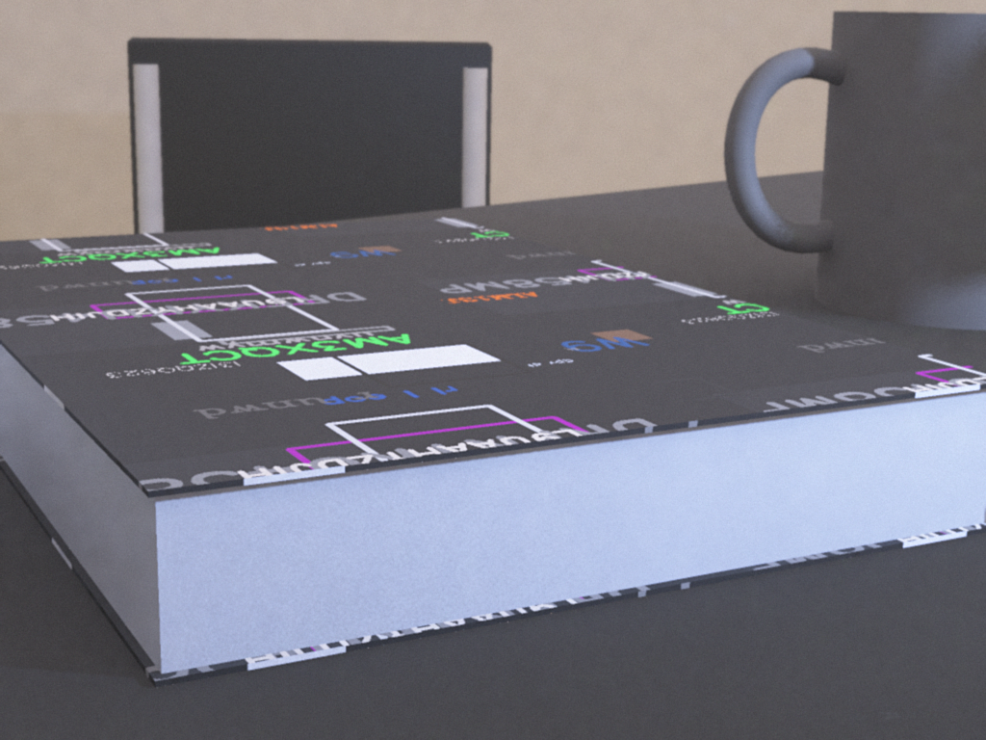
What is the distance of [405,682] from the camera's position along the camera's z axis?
0.730ft

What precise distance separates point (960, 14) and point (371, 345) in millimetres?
245

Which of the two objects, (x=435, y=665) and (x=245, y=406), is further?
(x=245, y=406)

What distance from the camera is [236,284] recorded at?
0.369 metres

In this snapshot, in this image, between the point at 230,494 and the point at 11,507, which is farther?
the point at 11,507

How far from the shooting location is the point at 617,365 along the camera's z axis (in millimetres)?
292

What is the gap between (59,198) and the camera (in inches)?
121.64

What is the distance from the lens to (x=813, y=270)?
0.583m

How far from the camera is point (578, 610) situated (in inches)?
9.86

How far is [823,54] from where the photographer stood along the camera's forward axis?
49.1 centimetres

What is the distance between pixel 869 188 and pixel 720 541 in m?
0.251

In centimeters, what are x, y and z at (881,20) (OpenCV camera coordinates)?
(11.9, -10.7, 47.5)

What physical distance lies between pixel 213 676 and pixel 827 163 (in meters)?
0.342

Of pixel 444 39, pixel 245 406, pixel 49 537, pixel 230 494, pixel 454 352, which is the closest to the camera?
pixel 230 494

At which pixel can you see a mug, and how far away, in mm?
[885, 166], 481 mm

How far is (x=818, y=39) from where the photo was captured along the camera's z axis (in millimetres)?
3232

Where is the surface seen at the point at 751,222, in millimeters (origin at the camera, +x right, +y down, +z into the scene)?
(83, -48, 500)

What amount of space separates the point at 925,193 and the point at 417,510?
0.288 meters
